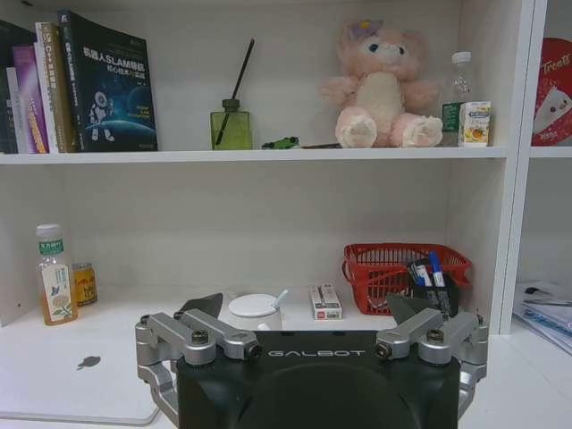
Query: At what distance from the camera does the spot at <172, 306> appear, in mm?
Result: 800 mm.
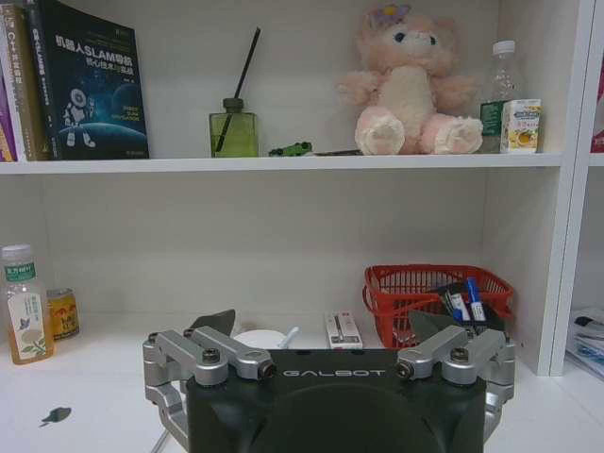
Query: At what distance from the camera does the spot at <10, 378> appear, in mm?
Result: 585 mm.
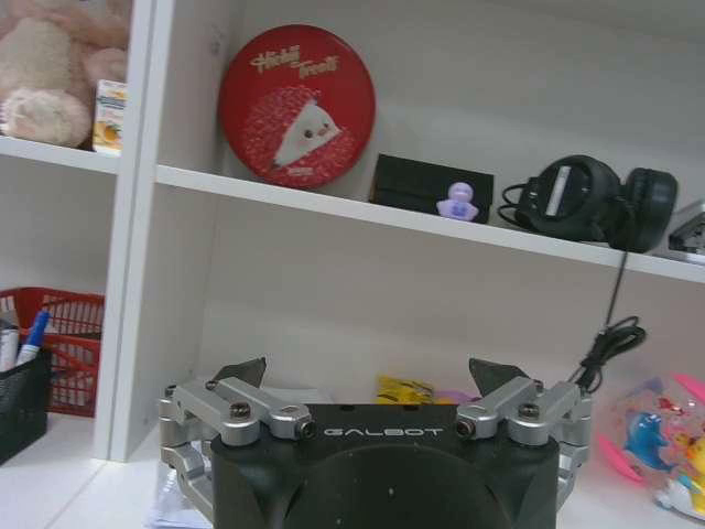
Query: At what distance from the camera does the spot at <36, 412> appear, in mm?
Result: 496 mm.
